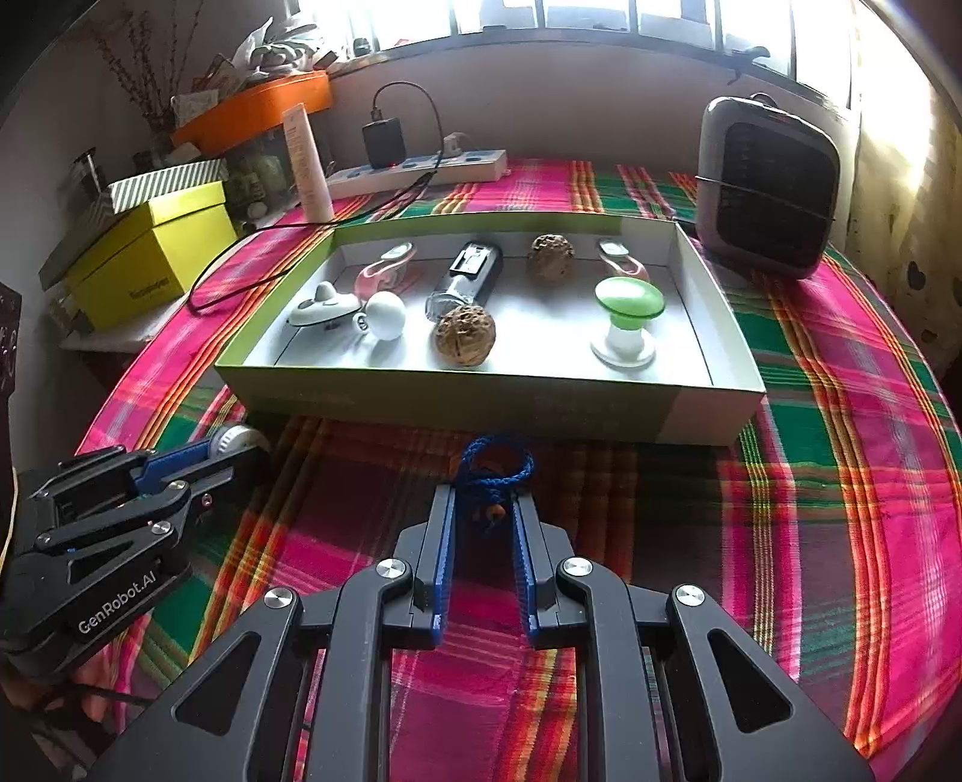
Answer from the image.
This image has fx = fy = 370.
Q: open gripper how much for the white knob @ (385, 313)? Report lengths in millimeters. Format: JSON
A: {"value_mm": 21}
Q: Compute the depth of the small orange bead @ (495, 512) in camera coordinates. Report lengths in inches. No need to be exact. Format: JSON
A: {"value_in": 5}
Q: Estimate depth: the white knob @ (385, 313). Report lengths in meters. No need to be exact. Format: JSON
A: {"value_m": 0.18}
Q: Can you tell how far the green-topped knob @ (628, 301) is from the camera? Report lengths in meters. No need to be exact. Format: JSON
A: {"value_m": 0.15}
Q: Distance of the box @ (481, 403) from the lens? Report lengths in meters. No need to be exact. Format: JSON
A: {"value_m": 0.13}
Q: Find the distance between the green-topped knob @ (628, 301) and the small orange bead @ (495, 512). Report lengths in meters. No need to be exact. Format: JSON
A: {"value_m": 0.10}
